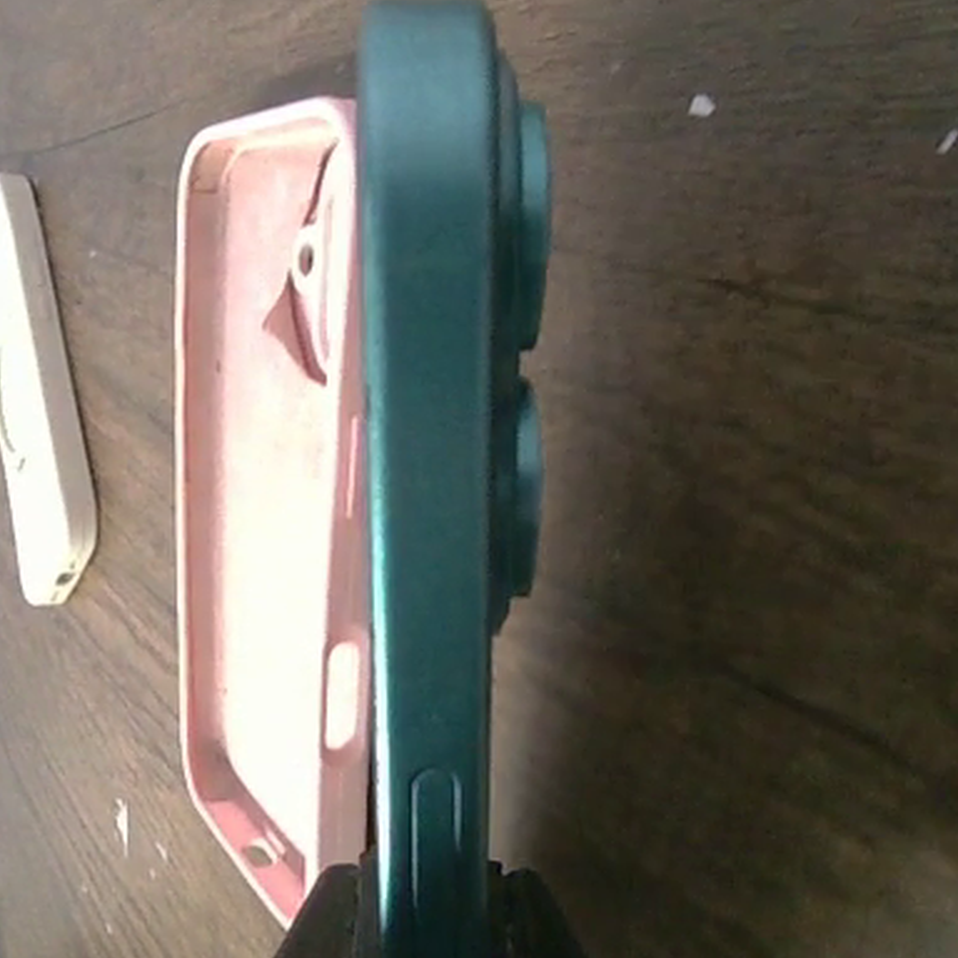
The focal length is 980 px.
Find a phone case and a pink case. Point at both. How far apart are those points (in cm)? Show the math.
Phone case: at (11, 298), depth ≈ 34.9 cm
Pink case: at (273, 510), depth ≈ 19.8 cm
Difference in the image plane ≈ 14.9 cm
Depth difference = 34.9 − 19.8 = 15.1 cm
Distance = √(difference in the image plane² + depth difference²) = √(14.9² + 15.1²) = 21.2 cm
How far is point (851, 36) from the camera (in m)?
0.09
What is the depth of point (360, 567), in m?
0.16
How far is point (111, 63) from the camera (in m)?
0.27
